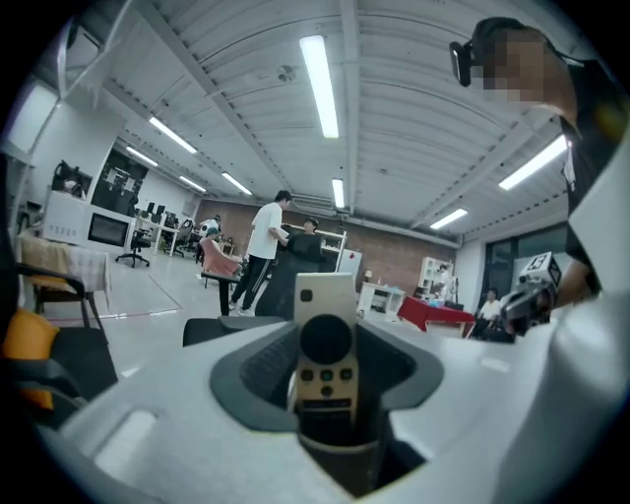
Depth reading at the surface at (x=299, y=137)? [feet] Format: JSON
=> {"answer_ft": 7.1}
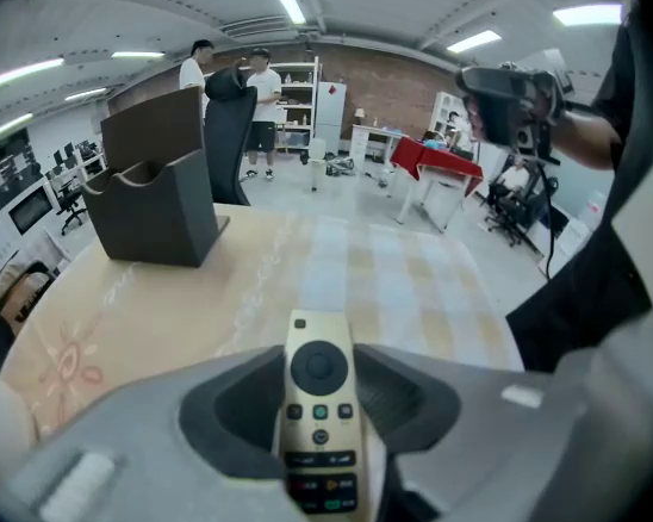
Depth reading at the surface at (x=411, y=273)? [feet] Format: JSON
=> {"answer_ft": 0.6}
